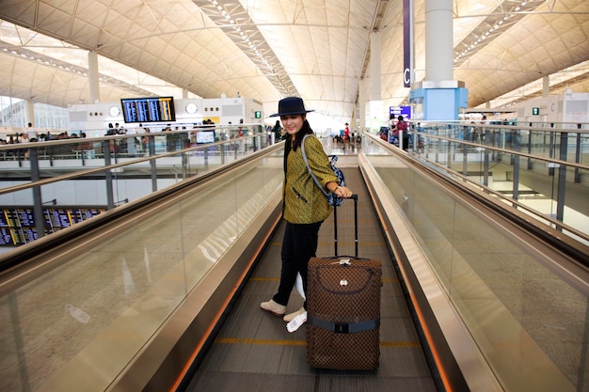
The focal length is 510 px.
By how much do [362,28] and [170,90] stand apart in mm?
41257

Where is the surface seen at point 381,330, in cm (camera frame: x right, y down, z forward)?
(67, 103, 387)

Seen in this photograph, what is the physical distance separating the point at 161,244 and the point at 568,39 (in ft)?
149

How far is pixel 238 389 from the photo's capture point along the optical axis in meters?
3.03

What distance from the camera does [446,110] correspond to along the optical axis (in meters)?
14.9

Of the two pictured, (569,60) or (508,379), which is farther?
(569,60)

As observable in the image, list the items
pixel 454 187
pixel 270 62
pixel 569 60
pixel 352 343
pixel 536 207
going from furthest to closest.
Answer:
pixel 270 62 → pixel 569 60 → pixel 536 207 → pixel 454 187 → pixel 352 343

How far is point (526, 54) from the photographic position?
156ft

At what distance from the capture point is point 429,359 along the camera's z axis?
328cm

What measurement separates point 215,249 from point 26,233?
3.55 metres

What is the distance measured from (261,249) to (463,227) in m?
3.05

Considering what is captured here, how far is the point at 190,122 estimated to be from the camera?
28.2 meters

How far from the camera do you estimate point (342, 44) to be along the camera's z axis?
131ft

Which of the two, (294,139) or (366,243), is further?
(366,243)

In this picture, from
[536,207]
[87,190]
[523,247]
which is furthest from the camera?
[87,190]

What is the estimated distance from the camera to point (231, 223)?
5.37 m

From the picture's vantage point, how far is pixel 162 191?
3537 millimetres

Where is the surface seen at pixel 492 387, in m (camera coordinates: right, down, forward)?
(0.94, 0.91, 2.39)

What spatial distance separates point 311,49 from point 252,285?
4195 cm

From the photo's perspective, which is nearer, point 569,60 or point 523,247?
point 523,247

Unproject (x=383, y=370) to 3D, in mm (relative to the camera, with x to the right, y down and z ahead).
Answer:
(567, 1115, 3223)

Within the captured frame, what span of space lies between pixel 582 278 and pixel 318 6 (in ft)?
105

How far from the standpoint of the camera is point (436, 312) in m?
3.42
